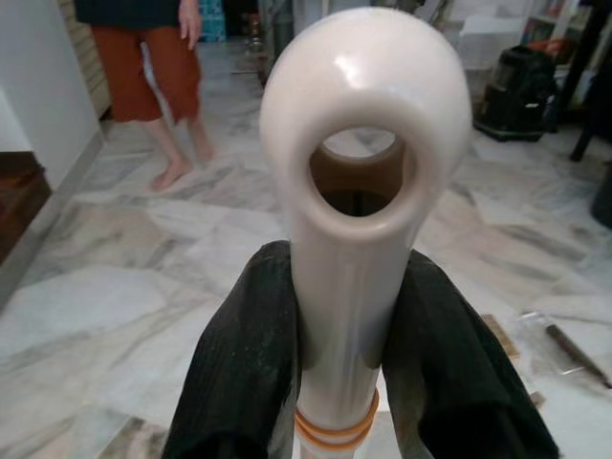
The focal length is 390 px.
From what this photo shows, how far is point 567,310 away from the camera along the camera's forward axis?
1093 mm

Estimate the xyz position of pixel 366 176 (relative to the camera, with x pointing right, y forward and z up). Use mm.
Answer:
(10, 67, 9)

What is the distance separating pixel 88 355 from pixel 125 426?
8.73 inches

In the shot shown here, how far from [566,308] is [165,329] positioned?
1.11 m

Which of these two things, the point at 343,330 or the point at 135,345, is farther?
the point at 135,345

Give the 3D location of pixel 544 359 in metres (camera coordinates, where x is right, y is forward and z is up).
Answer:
(0.588, 0.966, -0.326)

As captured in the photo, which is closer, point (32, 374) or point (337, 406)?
point (337, 406)

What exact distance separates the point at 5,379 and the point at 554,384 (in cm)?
129.5

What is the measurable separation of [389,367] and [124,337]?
1.07m

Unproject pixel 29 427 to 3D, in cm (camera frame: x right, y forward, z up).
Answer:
(-60.8, 83.8, -43.1)

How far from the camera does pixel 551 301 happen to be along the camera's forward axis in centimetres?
111.9

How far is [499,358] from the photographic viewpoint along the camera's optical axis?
0.07m

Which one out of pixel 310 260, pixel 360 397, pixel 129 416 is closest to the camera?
pixel 310 260

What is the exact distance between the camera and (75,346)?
97.4 centimetres

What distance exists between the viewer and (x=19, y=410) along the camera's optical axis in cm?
86.1

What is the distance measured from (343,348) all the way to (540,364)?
108.8 cm

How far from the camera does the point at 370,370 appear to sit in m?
0.09

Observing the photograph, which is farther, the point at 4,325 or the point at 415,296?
the point at 4,325

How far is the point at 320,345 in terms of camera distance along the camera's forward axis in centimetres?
7.8

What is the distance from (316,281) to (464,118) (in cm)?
3.7

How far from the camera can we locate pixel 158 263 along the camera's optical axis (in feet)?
3.99

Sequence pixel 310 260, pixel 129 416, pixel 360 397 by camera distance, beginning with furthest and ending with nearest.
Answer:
pixel 129 416 > pixel 360 397 > pixel 310 260

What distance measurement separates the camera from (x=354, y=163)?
0.221ft
